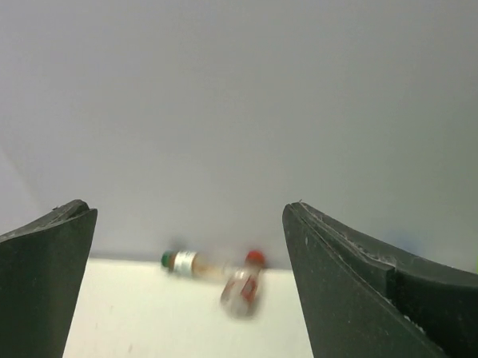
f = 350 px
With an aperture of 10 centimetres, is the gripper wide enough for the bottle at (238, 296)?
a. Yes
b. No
a
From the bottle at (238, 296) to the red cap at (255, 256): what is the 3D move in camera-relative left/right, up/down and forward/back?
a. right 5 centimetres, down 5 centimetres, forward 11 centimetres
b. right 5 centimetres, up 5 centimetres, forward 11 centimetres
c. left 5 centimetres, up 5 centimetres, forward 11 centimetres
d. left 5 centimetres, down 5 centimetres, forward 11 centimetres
b
